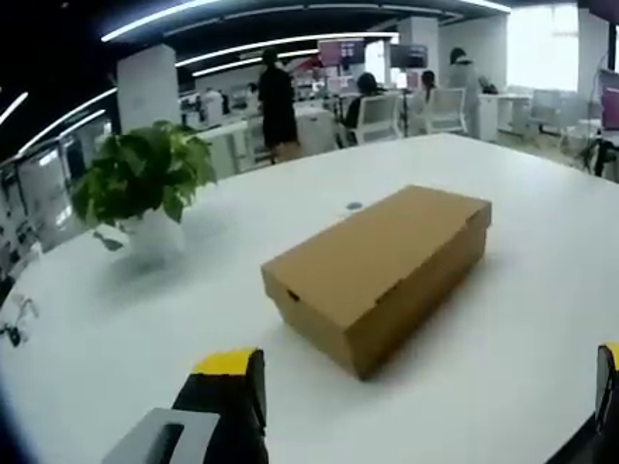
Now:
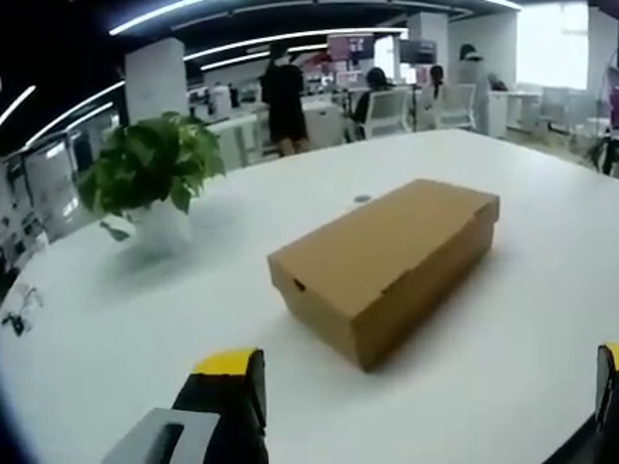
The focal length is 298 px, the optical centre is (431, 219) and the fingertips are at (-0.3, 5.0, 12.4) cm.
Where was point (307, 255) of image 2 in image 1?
[300, 264]
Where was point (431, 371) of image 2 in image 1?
[427, 379]
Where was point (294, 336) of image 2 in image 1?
[290, 345]
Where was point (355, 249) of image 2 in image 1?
[348, 259]
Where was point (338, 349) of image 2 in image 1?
[333, 358]
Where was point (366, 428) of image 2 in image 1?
[364, 434]
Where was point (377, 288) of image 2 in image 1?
[371, 298]
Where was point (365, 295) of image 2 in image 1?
[359, 305]
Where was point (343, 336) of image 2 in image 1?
[339, 346]
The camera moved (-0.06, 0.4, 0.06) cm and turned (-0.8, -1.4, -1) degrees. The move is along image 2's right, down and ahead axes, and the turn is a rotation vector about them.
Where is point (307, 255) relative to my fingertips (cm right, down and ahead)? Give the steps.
Same point in image 1: (300, 264)
Lens distortion: small
Without the rotation = (300, 264) rotated by (0.8, 1.4, 1) degrees = (308, 257)
Parallax in y = 257 - 255 = 2 px, too small to triangulate
Depth by eye: about 31.4 cm
Right of the camera: about -14.1 cm
Down from the camera: about 4.0 cm
From the fingertips = (right, down, depth) - fingertips = (-14.1, 4.0, 31.4) - (-0.3, 5.0, 12.4) = (-13.8, -1.0, 19.0) cm
Would the fingertips close on that exact spot? no
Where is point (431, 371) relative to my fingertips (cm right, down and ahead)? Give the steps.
Same point in image 1: (427, 379)
Lens distortion: too large to triangulate
Depth by eye: about 28.1 cm
Right of the camera: about -0.1 cm
Down from the camera: about 15.8 cm
From the fingertips = (right, down, depth) - fingertips = (-0.1, 15.8, 28.1) - (-0.3, 5.0, 12.4) = (0.2, 10.8, 15.7) cm
Would the fingertips close on that exact spot? no
